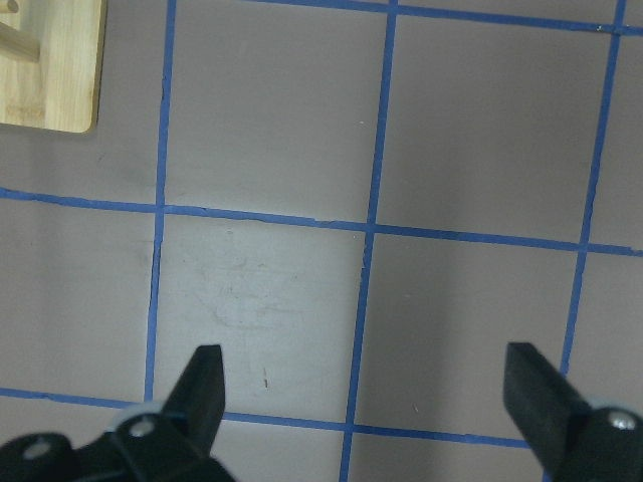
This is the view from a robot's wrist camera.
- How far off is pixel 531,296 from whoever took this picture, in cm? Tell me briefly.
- The distance from the camera to pixel 531,296 is 53.2 centimeters.
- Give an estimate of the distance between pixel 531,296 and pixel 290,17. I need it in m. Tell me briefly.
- Pixel 290,17 lies at a distance from pixel 531,296 of about 0.408 meters.
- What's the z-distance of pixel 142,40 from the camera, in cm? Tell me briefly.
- The depth of pixel 142,40 is 51.0 centimeters.
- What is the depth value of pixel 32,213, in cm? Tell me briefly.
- From where the picture was taken, pixel 32,213 is about 53.3 centimeters away.
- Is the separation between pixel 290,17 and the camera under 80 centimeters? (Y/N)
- Y
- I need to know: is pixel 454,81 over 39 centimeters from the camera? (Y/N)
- Y
